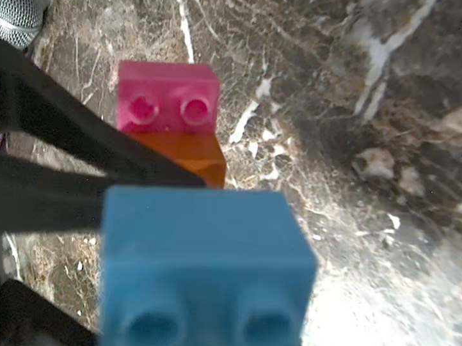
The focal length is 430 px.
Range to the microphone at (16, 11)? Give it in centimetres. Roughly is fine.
40cm

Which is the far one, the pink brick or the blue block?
the pink brick

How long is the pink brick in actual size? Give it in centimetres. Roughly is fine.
3cm

